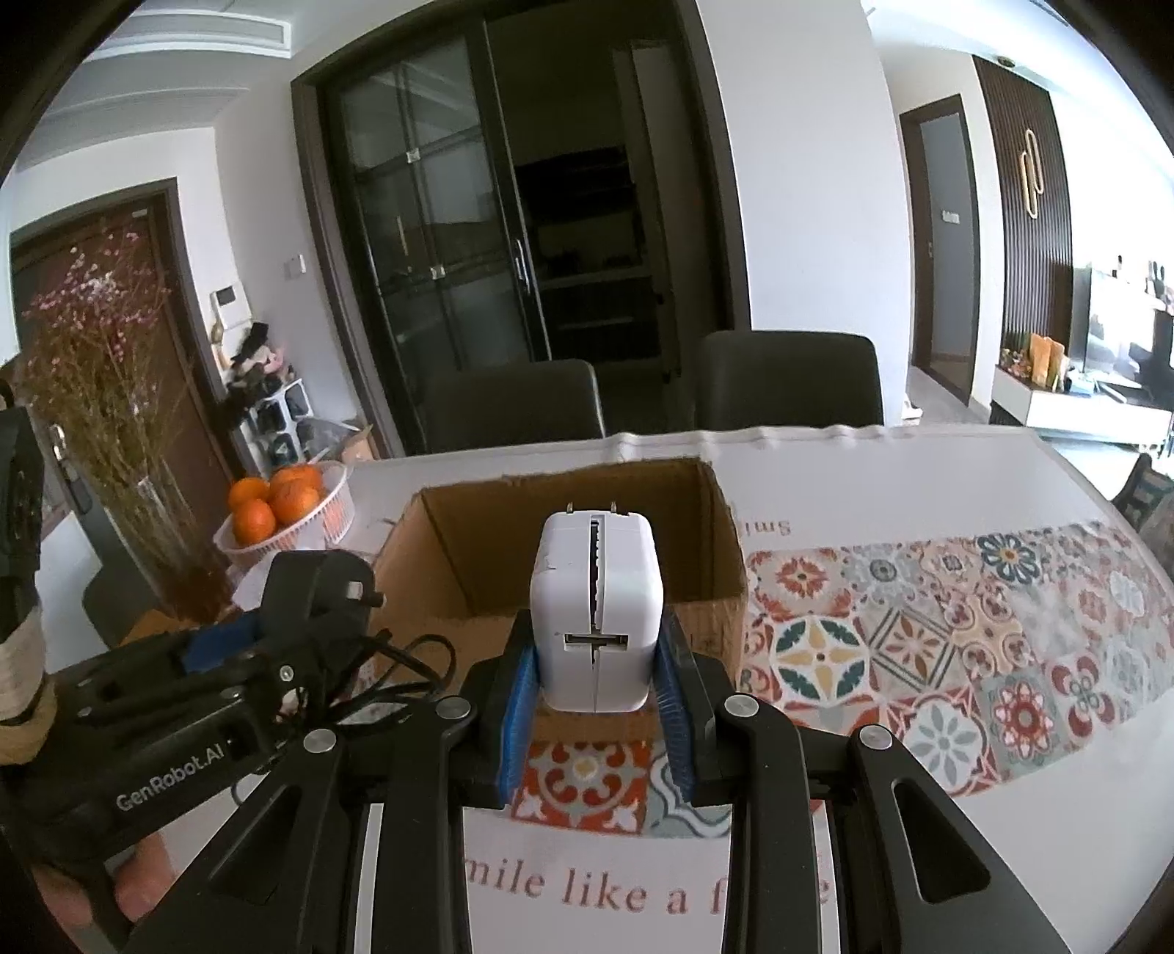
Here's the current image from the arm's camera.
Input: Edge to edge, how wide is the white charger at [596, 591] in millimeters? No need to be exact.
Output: The real-world width of the white charger at [596, 591] is close to 29 millimeters.
